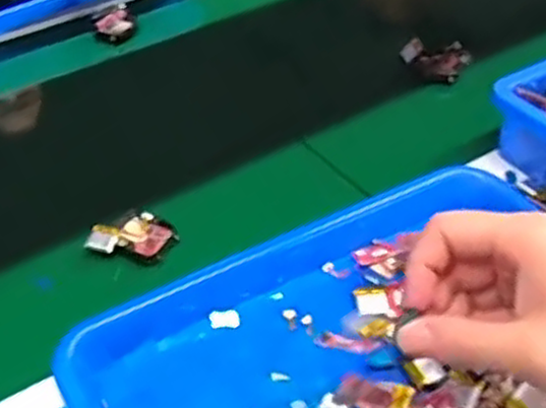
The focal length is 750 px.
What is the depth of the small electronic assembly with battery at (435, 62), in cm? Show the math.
Endpoints: (399, 55), (471, 62)
True size ≈ 6.6 cm
Size in pixels = sqrt((471 - 399)^2 + (62 - 55)^2) = 72 px
Distance = focal length * true size / size in pixels = 750 * 6.6 / 72 = 68.8 cm
